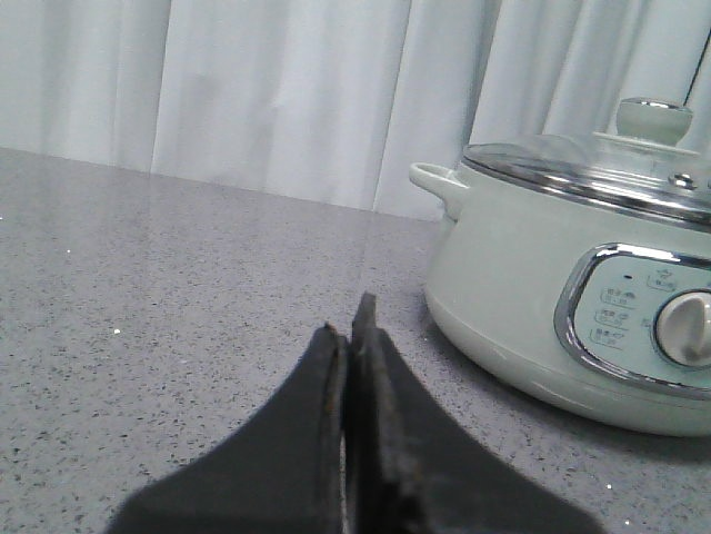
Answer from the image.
[request] If this photo were flipped left-to-right, on which side would the round knob appear, right or left?
[reply] left
[request] Someone directly in front of the camera, looking back at it, wants to face the round knob. Should they turn left or right?
[reply] left
